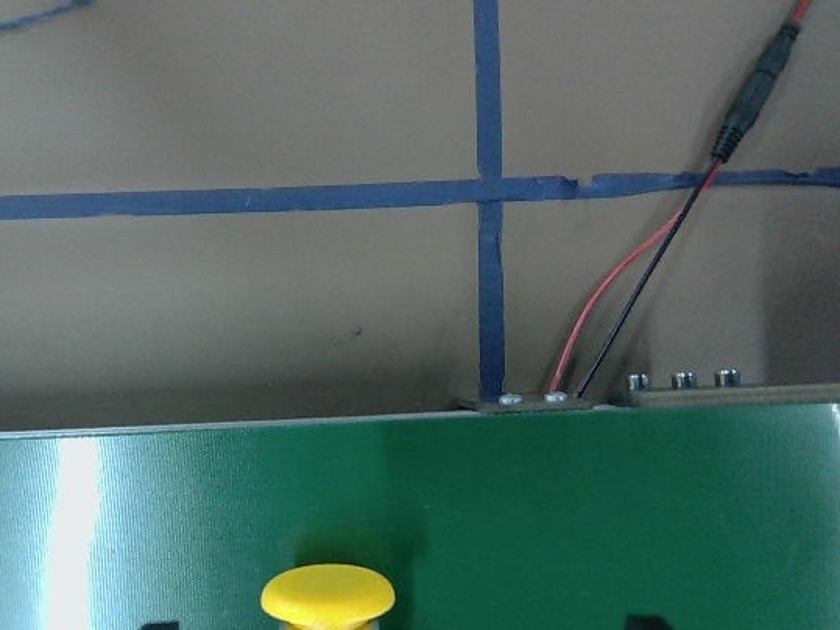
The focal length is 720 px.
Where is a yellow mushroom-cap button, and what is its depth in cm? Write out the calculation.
Position in the image: (326, 599)
Edges: (262, 599), (395, 599)
Span in pixels = 395 − 262 = 133 px
Real span ≈ 4.1 cm
Depth = focal length × real span ÷ span in pixels = 720 × 4.1 ÷ 133 = 22.2 cm
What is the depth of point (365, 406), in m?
0.301
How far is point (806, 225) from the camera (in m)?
0.292
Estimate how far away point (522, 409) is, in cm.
23.1
